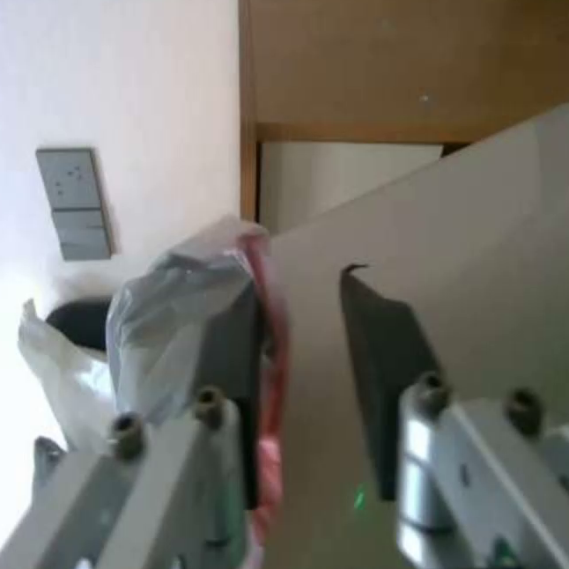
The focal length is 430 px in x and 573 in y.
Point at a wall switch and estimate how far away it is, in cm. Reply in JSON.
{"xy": [68, 173], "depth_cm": 71.5}
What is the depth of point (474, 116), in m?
0.356
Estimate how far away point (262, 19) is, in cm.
44.5
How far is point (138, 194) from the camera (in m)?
0.750
